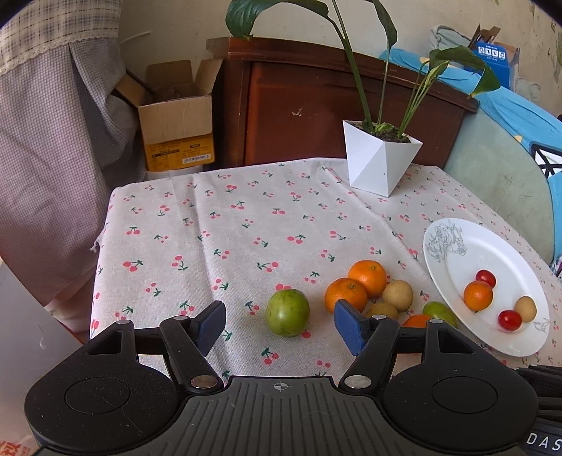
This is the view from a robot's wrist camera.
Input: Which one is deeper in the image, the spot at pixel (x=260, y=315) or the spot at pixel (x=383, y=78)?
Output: the spot at pixel (x=383, y=78)
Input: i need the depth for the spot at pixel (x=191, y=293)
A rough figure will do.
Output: 18 cm
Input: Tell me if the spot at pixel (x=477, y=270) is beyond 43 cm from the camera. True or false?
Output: false
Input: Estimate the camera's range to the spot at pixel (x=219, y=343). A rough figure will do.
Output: 16 cm
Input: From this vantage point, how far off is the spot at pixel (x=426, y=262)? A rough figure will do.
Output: 22 cm
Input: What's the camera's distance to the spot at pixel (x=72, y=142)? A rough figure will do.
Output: 25 cm
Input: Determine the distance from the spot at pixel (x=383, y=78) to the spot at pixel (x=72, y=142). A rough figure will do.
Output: 43 cm
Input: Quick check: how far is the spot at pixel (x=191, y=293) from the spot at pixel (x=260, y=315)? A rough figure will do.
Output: 5 cm
